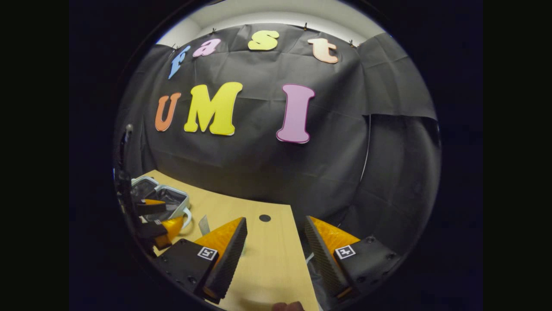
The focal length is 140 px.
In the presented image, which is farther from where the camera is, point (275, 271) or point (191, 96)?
point (191, 96)

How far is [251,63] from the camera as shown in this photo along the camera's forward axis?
58.5 centimetres

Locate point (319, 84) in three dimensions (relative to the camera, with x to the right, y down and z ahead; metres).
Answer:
(0.246, -0.514, 0.606)

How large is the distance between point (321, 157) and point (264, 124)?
1.172 ft

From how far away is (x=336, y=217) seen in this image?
2.829 feet

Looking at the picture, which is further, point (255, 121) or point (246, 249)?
point (255, 121)

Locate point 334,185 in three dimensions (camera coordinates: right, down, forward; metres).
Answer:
(0.358, 0.108, 0.780)

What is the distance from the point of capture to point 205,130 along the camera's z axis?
0.688 metres

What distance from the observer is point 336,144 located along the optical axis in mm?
718

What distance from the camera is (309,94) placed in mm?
621

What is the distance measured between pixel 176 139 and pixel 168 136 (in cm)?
7.1

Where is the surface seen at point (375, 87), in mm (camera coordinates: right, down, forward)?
(639, -574, 565)

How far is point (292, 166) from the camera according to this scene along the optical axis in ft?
2.401

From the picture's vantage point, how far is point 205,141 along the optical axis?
69.7 cm

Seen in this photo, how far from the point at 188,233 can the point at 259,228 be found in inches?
12.08

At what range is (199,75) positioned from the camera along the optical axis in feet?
1.973

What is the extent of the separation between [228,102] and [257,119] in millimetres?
196

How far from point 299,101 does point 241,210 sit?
68.5 cm

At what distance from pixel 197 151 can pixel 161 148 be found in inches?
12.19

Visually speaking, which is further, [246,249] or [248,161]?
[248,161]

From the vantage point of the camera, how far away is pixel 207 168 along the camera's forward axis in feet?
2.421
